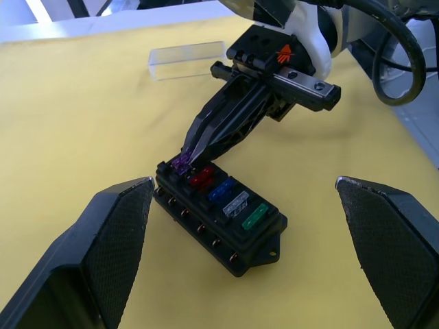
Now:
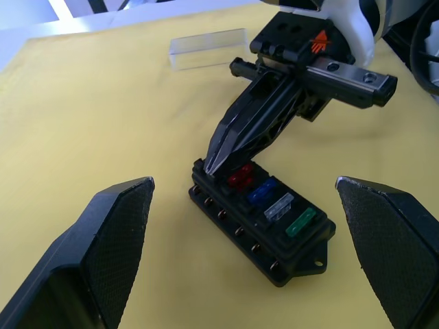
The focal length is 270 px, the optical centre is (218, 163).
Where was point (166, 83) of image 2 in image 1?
[145, 93]
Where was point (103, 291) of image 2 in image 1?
on the gripper
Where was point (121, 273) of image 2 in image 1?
on the gripper
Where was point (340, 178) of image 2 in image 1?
on the gripper
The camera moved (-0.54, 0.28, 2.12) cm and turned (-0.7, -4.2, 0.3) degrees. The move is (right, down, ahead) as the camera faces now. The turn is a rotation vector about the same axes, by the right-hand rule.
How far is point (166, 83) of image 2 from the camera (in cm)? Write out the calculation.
Same point in image 1: (145, 93)
Lens distortion: small
Without the rotation = (145, 93) rotated by (0.7, 4.2, -0.3) degrees = (165, 91)
Parallax in y = 91 - 83 = 8 px, too small to triangulate
Depth: about 31.1 cm
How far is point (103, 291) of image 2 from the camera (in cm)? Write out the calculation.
Same point in image 1: it moves with the camera, so can't triangulate
Depth: about 6.3 cm
